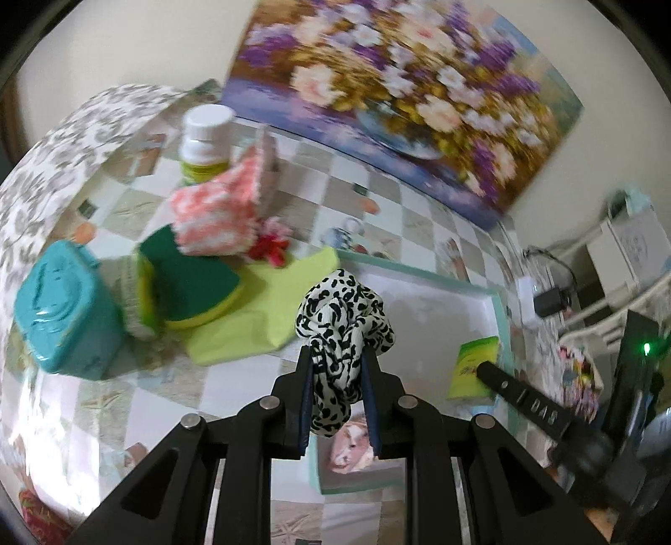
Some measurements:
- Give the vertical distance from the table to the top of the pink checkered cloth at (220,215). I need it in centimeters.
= 7.1
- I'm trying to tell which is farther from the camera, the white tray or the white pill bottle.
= white tray
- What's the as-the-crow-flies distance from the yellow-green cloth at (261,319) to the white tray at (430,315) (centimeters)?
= 20.4
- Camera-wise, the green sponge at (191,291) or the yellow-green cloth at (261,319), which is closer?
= green sponge
